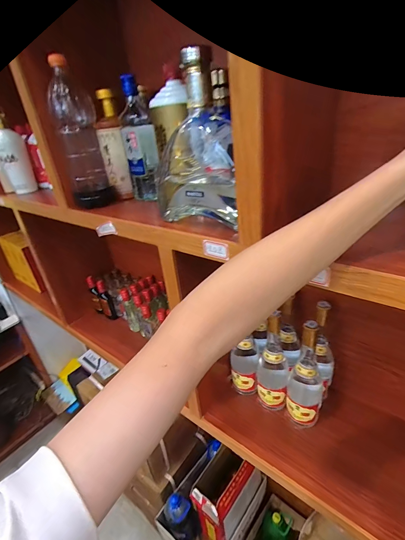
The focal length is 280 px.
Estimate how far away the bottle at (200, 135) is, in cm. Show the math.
Edge pixels: (186, 46), (198, 216)
Physical span: about 25.0 cm
Span in the image = sqrt((198 - 186)^2 + (216 - 46)^2) = 170 px
Distance = focal length * physical span / span in the image = 280 * 25.0 / 170 = 41.2 cm
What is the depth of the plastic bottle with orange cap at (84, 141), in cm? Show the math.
Edge pixels: (55, 53), (100, 207)
Physical span: about 34.1 cm
Span in the image = sqrt((100 - 55)^2 + (207 - 53)^2) = 160 px
Distance = focal length * physical span / span in the image = 280 * 34.1 / 160 = 59.7 cm
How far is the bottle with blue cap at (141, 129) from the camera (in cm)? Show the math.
Edge pixels: (128, 73), (149, 201)
Physical span: about 27.7 cm
Span in the image = sqrt((149 - 128)^2 + (201 - 73)^2) = 130 px
Distance = focal length * physical span / span in the image = 280 * 27.7 / 130 = 59.7 cm
